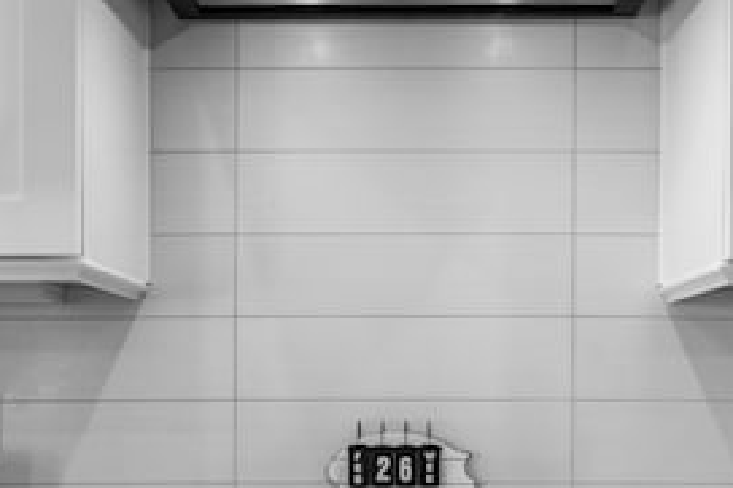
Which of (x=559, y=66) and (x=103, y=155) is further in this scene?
(x=559, y=66)

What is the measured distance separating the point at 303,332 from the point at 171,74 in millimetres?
485

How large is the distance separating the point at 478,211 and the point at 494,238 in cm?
5

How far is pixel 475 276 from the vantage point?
1782 millimetres

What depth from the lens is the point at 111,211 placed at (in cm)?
156

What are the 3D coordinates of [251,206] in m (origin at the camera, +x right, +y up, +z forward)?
(-0.19, 0.06, 1.79)

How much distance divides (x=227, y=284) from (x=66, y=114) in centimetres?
49

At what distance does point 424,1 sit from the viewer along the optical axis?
175 cm

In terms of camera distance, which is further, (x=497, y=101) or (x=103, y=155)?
(x=497, y=101)

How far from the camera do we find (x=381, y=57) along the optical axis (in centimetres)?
181

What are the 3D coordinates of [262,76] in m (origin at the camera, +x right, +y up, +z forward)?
(-0.17, 0.28, 1.80)

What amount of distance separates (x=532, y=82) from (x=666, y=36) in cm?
22

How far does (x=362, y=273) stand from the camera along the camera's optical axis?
1.78m

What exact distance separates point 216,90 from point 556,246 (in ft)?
2.05

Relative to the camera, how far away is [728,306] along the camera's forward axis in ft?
5.79

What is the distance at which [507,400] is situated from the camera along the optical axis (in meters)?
1.76

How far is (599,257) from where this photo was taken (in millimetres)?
1782

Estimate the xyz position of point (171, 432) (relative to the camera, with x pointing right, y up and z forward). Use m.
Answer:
(-0.33, -0.32, 1.75)

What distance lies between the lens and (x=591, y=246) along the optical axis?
1.78 meters

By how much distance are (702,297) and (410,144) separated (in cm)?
54
